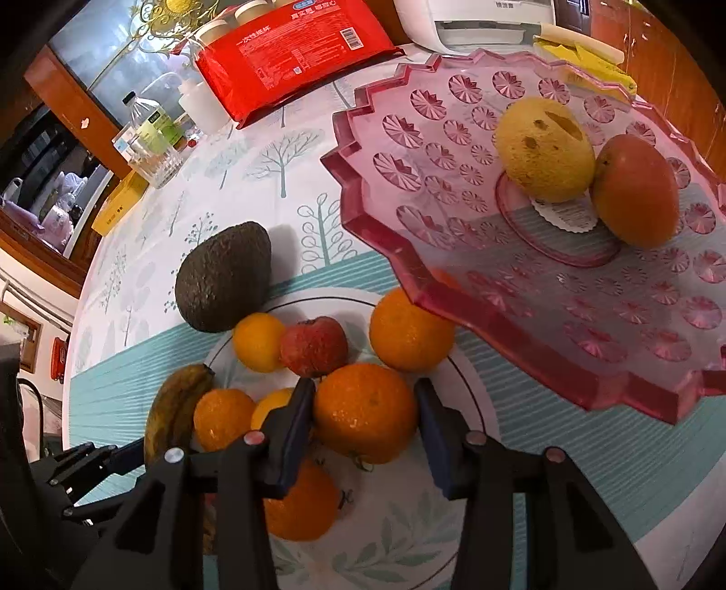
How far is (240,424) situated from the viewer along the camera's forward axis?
11.9 cm

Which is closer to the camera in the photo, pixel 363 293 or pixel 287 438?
pixel 287 438

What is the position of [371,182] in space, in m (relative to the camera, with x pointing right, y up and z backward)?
(0.003, 0.056, -0.111)

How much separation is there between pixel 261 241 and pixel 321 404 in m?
0.112

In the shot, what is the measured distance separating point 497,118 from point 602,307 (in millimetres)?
165

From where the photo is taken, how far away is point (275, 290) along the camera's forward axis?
0.591 ft

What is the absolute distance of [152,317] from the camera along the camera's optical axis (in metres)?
0.218

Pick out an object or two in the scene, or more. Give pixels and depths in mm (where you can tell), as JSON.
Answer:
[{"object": "red packet", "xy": [290, 49]}, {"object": "orange", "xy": [365, 413], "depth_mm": 94}, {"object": "yellow fruit", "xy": [544, 150], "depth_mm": 102}, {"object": "white appliance", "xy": [477, 22]}, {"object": "bottle", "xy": [145, 113]}, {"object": "glass jar", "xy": [154, 159]}]

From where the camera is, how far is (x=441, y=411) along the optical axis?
0.092 meters

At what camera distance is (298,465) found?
0.080 m

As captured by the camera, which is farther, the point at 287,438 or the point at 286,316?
the point at 286,316

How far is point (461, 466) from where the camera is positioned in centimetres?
6.8

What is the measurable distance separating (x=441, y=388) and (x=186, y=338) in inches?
7.61

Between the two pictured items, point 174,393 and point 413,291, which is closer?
point 413,291

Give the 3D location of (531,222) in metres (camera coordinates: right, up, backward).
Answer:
(0.105, 0.056, -0.144)

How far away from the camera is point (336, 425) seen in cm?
9.5

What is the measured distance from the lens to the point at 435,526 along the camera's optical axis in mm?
101

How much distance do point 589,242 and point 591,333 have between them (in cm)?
9.5
